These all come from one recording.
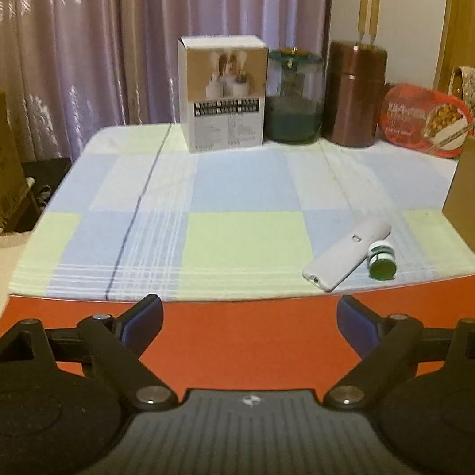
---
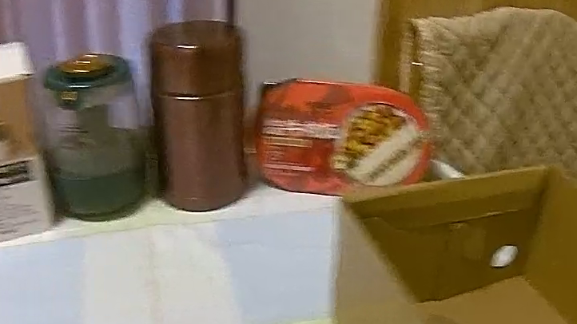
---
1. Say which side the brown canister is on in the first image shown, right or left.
Right.
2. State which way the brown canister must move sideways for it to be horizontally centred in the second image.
Right.
